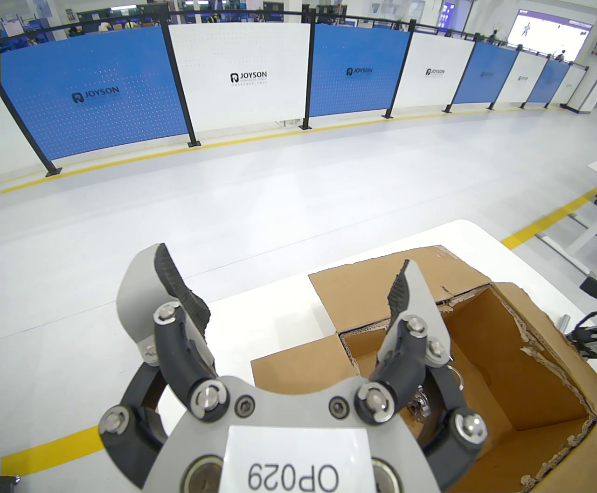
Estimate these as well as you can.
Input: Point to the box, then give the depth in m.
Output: 466,326, 0.43 m
